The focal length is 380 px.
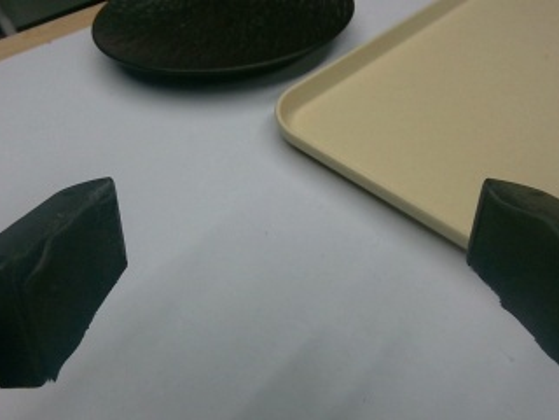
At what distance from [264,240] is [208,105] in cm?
12.6

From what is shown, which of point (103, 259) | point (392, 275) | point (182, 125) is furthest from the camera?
point (182, 125)

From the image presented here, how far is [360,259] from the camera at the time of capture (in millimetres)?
178

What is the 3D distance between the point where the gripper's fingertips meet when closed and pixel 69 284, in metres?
0.06

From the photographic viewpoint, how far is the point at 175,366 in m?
0.15

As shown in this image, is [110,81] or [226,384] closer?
[226,384]

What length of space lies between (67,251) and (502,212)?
0.09 metres

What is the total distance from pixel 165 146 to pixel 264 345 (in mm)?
142

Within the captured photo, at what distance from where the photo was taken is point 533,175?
209 mm

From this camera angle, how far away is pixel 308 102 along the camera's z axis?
10.04 inches

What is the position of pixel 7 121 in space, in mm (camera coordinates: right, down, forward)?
(-190, -62, 259)

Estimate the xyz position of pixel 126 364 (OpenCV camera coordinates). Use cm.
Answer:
(-6.0, 6.1, 14.6)

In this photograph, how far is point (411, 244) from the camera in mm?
184

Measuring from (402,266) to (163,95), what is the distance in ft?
0.68

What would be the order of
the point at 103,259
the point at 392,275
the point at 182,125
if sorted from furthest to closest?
the point at 182,125 → the point at 392,275 → the point at 103,259

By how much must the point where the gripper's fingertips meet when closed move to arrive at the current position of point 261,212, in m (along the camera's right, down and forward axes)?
(-0.012, 0.006, 0.089)

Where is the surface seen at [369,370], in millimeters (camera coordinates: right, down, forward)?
(34, 61, 144)

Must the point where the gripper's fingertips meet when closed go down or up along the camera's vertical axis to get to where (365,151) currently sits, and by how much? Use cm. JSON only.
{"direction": "up", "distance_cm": 3.0}

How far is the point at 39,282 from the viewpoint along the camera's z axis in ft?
0.20

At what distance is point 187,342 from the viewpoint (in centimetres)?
15.1

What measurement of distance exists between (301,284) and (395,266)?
0.04 metres

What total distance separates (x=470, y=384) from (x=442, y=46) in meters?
0.27

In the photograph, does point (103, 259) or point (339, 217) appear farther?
point (339, 217)

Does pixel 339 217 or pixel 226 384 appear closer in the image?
pixel 226 384

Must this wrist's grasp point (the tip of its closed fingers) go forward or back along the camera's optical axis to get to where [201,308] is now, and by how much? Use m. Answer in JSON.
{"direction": "forward", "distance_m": 0.053}

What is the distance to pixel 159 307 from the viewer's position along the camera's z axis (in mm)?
162

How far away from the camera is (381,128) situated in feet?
0.78
